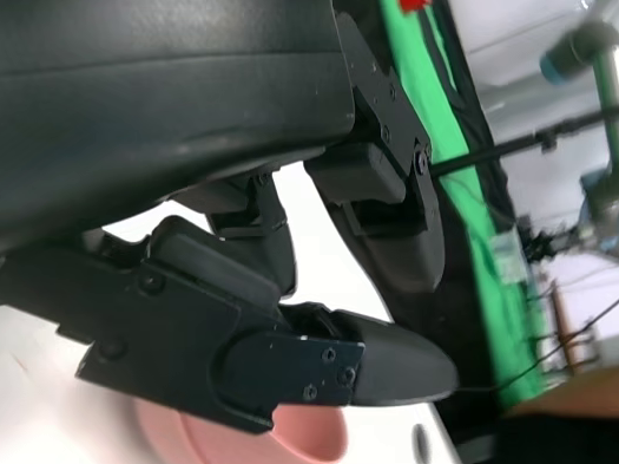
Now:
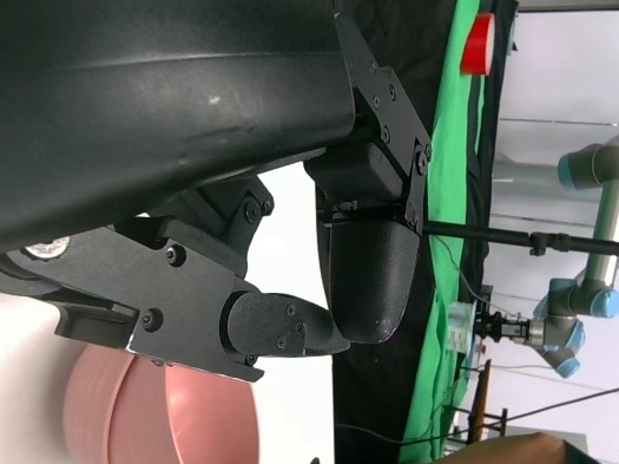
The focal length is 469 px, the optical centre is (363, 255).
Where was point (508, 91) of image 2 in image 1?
[464, 22]
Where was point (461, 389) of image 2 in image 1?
[537, 318]
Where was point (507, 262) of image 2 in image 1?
[533, 184]
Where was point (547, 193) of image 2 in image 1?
[542, 100]
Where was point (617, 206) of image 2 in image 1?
[613, 73]
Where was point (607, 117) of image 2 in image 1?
[571, 3]
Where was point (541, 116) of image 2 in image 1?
[506, 31]
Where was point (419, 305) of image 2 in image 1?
[457, 249]
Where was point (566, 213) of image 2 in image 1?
[570, 113]
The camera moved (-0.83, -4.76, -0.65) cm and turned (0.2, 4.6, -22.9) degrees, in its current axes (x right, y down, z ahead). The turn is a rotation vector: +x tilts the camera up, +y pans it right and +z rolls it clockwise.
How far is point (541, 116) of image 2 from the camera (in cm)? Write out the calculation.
In image 1: (506, 31)
Lens distortion: small
Corrected for the turn = (506, 31) rotated by (-0.2, -4.6, 22.9) degrees = (539, 103)
Disparity in y = 103 − 116 = -13 px
Pixels from centre = 103 − 255 = -152 px
Depth = (focal length × move down − pixels from centre × move ahead) / disparity = (469 × (-4.76) − (-152) × (-0.65)) / (-13) = (-2232.44 − 98.8) / (-13) = -2331.24 / (-13) = 179.3 cm
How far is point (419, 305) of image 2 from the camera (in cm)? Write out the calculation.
In image 1: (457, 249)
Lens distortion: small
Corrected for the turn = (457, 249) rotated by (-0.2, -4.6, 22.9) degrees = (414, 280)
Disparity in y = 280 − 305 = -25 px
Pixels from centre = 280 − 255 = 25 px
Depth = (focal length × move down − pixels from centre × move ahead) / disparity = (469 × (-4.76) − 25 × (-0.65)) / (-25) = (-2232.44 − (-16.25)) / (-25) = -2216.19 / (-25) = 88.6 cm
